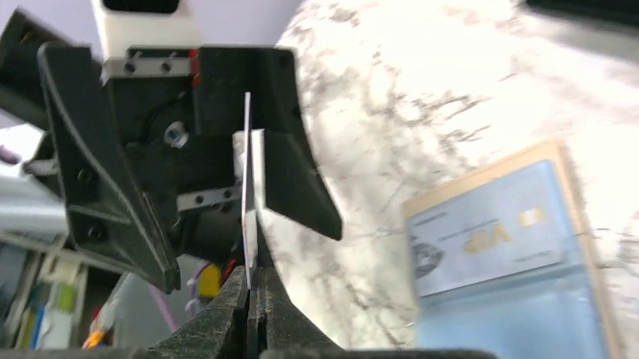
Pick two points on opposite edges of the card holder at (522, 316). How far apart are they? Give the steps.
Real size ~ 9.4 cm
Edge pixels: (418, 339), (594, 296)
Size in the image = sqrt((594 - 418)**2 + (339 - 296)**2) = 181 px
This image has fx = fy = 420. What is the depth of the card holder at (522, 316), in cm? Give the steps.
Distance = focal length * real size / size in the image = 420 * 9.4 / 181 = 21.8 cm
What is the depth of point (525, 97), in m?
0.25
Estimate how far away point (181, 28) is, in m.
0.23
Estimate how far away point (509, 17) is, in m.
0.28
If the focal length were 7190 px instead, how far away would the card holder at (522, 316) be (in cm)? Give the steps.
Distance = focal length * real size / size in the image = 7190 * 9.4 / 181 = 373.4 cm
